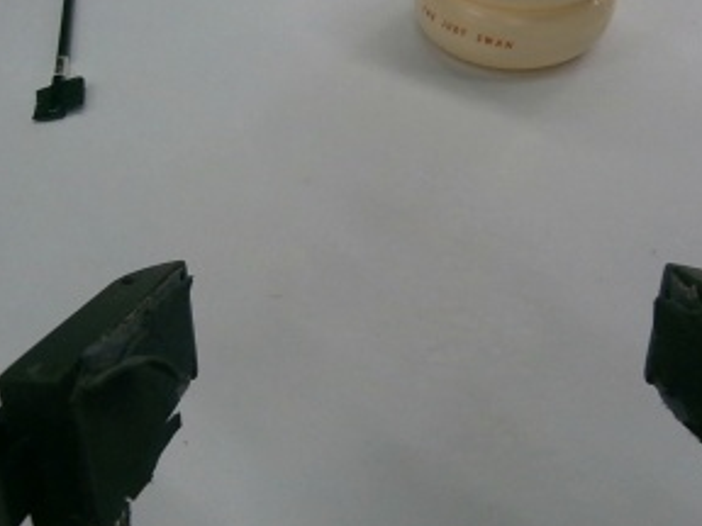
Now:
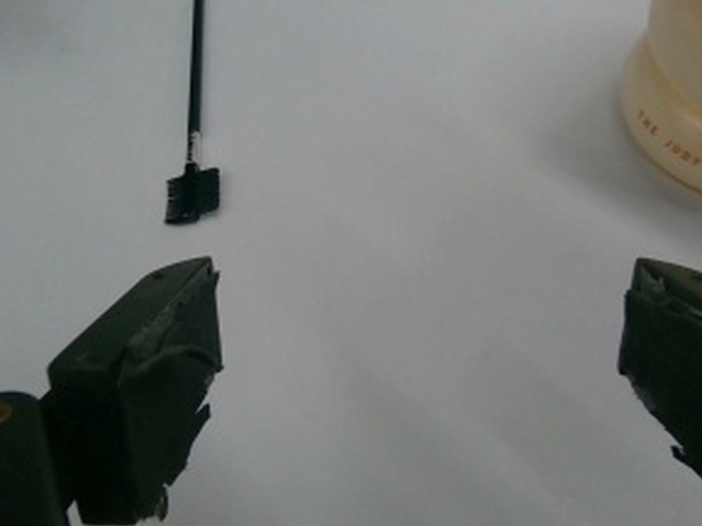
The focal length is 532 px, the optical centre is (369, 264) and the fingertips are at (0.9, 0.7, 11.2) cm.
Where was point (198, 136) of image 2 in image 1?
[66, 58]
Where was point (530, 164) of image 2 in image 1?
[349, 61]
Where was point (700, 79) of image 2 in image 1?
out of view
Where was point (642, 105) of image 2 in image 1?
[424, 1]
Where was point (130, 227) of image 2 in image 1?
[0, 123]
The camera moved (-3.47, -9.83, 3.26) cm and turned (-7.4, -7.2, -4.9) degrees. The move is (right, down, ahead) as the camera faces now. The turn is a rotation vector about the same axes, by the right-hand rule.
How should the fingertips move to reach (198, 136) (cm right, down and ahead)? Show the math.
Match in image 1: (66, 58)
Lens distortion: small
With the camera's turn undone = (66, 58) rotated by (7.4, 7.2, 4.9) degrees = (155, -33)
Shift in y = -33 − 136 = -169 px
Pixels from centre = -33 − 264 = -297 px
Depth = (focal length × move down − pixels from centre × move ahead) ÷ shift = (532 × (-9.83) − (-297) × 3.26) ÷ (-169) = (-5229.56 − (-968.22)) ÷ (-169) = -4261.34 ÷ (-169) = 25.2 cm
Right of the camera = (x − centre x) × depth ÷ focal length = (198 − 369) × 25.2 ÷ 532 = -8.1 cm
Down from the camera = (y − centre y) × depth ÷ focal length = (136 − 264) × 25.2 ÷ 532 = -6.1 cm
Offset = (right, down, depth) − fingertips = (-8.1, -6.1, 25.2) − (0.9, 0.7, 11.2) = (-9.0, -6.8, 14.0) cm
Is that point where the fingertips would close? no
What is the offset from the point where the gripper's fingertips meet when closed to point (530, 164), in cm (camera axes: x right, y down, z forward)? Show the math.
Match in image 1: (349, 61)
Lens distortion: small
With the camera's turn undone = (349, 61) rotated by (7.4, 7.2, 4.9) degrees = (439, -22)
Shift in y = -22 − 164 = -186 px
Pixels from centre = -22 − 264 = -286 px
Depth = (focal length × move down − pixels from centre × move ahead) ÷ shift = (532 × (-9.83) − (-286) × 3.26) ÷ (-186) = (-5229.56 − (-932.36)) ÷ (-186) = -4297.2 ÷ (-186) = 23.1 cm
Right of the camera = (x − centre x) × depth ÷ focal length = (530 − 369) × 23.1 ÷ 532 = 7.0 cm
Down from the camera = (y − centre y) × depth ÷ focal length = (164 − 264) × 23.1 ÷ 532 = -4.3 cm
Offset = (right, down, depth) − fingertips = (7.0, -4.3, 23.1) − (0.9, 0.7, 11.2) = (6.1, -5.0, 11.9) cm
Is that point where the fingertips would close? no
